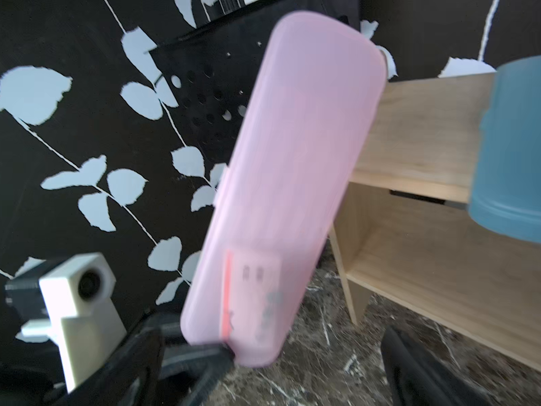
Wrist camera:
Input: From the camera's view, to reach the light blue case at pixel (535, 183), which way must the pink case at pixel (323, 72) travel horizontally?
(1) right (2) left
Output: (1)
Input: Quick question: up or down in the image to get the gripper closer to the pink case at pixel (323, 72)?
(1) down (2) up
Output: (2)
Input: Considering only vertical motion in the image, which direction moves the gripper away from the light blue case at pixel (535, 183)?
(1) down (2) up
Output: (1)
